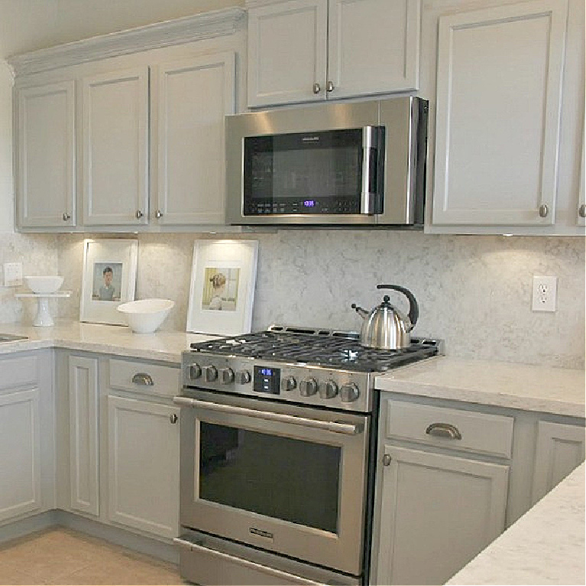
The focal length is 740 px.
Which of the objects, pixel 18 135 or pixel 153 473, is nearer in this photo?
pixel 153 473

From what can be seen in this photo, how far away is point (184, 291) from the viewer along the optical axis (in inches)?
149

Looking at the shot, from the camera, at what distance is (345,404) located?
2488 mm

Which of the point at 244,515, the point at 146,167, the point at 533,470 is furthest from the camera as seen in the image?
the point at 146,167

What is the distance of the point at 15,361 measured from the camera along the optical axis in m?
3.26

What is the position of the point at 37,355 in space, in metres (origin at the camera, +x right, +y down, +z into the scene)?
(-1.16, 0.28, 3.35)

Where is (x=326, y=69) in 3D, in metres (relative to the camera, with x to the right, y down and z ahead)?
(0.13, -0.86, 2.85)

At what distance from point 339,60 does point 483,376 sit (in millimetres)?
1304

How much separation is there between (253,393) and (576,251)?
4.27ft

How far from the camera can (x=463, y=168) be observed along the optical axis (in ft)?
8.56

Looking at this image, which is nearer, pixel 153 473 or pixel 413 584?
pixel 413 584

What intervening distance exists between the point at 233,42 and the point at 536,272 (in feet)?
5.19

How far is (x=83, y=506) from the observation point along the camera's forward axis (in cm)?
337

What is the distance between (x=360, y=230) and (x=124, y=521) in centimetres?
163

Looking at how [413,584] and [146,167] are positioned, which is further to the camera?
[146,167]

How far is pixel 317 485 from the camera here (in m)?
2.58

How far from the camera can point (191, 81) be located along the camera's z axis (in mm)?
3289

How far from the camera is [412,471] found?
2432 millimetres

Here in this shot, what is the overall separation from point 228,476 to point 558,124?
1.73 meters

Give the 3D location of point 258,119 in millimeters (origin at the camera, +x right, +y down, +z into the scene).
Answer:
(-140, -702, 2988)

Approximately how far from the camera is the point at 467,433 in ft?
7.62

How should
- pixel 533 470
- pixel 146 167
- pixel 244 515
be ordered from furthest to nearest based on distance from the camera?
pixel 146 167, pixel 244 515, pixel 533 470

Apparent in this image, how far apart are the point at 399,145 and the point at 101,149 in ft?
5.51
